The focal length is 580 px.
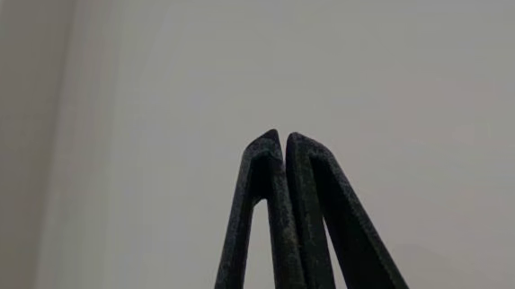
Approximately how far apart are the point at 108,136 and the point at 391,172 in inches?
4.86

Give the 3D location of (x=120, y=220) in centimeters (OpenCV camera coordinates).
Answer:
(-5.5, 3.1, 23.0)

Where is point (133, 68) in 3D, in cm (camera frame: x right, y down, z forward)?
(-6.0, -3.6, 28.0)

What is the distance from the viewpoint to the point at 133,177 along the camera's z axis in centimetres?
24.3

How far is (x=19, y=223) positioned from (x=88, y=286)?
0.035 meters

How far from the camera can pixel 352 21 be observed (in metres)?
0.293

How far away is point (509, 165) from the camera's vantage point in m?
0.237

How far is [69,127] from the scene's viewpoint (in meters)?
0.261

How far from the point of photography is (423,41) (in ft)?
0.925

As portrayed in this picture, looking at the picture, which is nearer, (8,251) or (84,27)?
(8,251)

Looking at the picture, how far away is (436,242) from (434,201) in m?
0.018

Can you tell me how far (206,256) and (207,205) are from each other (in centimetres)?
2.3

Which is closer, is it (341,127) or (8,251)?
(8,251)

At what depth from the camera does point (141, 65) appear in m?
0.282

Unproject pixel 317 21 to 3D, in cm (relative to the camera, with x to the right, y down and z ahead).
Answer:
(3.0, -6.1, 29.4)

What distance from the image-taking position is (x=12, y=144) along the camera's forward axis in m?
0.214

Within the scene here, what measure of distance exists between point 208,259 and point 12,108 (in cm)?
9.3

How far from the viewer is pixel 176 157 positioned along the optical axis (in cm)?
24.7

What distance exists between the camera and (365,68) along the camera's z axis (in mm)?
273

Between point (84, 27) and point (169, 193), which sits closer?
point (169, 193)

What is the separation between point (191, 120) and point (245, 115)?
0.024 metres
